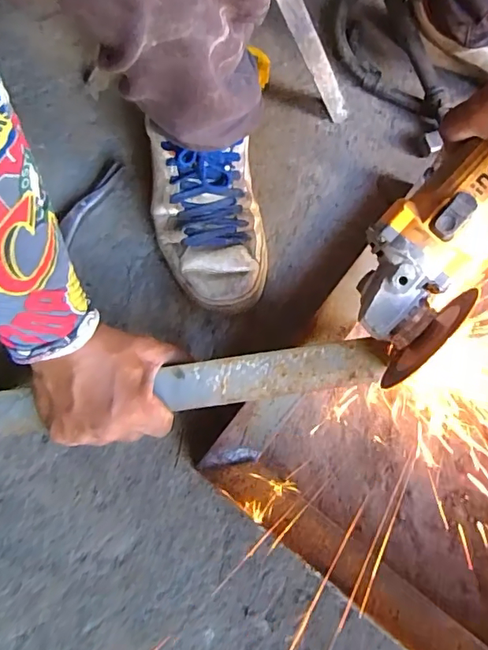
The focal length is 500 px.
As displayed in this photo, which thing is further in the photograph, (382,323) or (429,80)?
(429,80)

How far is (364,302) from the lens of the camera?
1.193 ft

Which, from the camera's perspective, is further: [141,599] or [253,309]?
[253,309]

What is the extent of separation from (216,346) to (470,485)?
0.267 metres

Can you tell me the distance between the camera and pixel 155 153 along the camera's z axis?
0.474 m

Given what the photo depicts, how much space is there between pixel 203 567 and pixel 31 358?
22.5 centimetres

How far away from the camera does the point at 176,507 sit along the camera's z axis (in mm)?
453

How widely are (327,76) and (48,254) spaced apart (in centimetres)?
37.9

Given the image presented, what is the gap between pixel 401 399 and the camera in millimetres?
460

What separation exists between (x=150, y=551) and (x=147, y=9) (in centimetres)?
40.4

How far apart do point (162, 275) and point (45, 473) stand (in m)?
0.213

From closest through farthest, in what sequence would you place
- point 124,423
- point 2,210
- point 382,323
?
1. point 2,210
2. point 382,323
3. point 124,423

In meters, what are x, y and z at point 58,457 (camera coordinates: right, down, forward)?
(-0.165, 0.117, 0.467)

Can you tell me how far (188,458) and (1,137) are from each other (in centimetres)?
31.1

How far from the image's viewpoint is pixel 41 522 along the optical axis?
45.1 centimetres

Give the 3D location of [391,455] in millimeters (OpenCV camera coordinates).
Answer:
(136, 118, 462)

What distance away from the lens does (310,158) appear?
0.566 meters

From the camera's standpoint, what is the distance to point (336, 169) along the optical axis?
1.852ft

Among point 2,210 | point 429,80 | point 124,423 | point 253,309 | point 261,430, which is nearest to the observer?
point 2,210

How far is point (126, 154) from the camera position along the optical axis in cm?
57.1

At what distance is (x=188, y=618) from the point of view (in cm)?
42.7

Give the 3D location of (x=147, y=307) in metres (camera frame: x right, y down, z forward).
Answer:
(-0.097, -0.019, 0.512)
